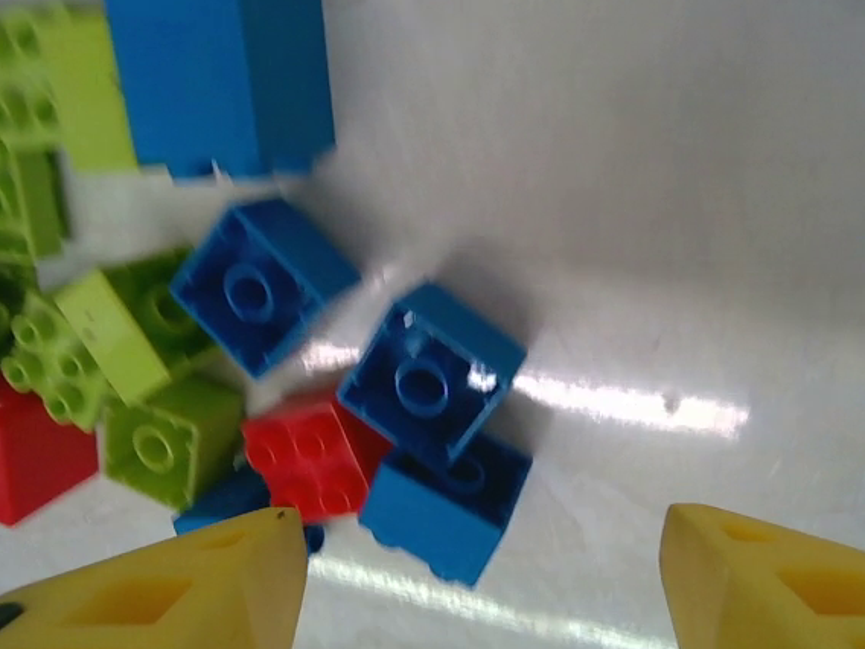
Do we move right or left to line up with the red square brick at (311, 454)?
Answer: left
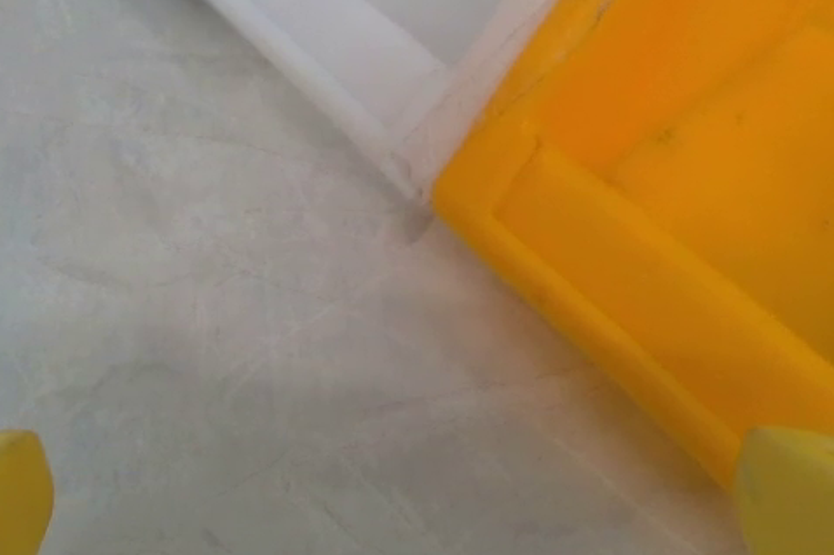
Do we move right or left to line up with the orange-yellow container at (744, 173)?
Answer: right
